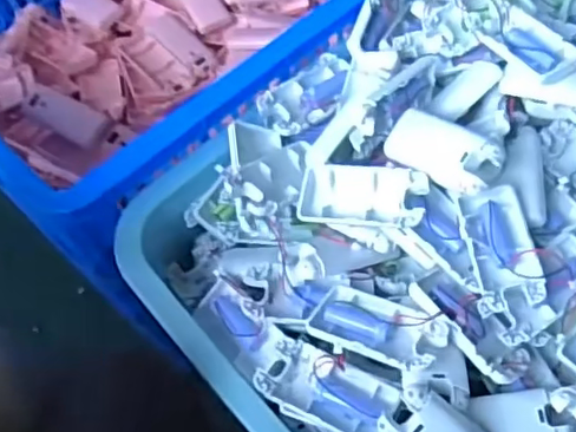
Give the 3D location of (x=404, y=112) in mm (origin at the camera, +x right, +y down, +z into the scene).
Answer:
(90, -78, 515)

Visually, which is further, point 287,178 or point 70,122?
point 70,122

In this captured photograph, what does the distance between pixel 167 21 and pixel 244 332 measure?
512 mm

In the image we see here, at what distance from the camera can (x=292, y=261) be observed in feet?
1.649

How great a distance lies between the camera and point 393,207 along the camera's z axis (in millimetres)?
492

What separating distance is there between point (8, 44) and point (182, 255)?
0.480 m

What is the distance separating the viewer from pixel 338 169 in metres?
0.508

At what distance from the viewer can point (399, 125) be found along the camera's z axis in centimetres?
50.9

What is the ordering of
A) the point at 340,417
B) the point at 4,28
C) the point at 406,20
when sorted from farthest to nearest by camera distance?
1. the point at 4,28
2. the point at 406,20
3. the point at 340,417

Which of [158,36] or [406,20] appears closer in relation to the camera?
[406,20]

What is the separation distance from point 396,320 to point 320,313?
0.177 feet

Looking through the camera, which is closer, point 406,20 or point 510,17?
point 510,17

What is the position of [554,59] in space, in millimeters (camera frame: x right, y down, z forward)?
(200, -118, 493)

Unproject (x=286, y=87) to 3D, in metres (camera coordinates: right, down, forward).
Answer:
(0.001, -0.106, 0.581)

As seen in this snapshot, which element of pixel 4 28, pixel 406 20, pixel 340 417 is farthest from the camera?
pixel 4 28

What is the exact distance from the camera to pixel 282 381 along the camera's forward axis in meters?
0.460

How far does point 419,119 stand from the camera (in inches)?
19.80

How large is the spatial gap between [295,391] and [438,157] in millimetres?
199

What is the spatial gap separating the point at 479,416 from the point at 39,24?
0.764 meters

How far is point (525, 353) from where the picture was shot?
455mm

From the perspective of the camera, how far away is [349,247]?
51.0cm

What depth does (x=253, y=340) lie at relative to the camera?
50.6 centimetres

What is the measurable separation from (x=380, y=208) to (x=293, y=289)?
0.286ft
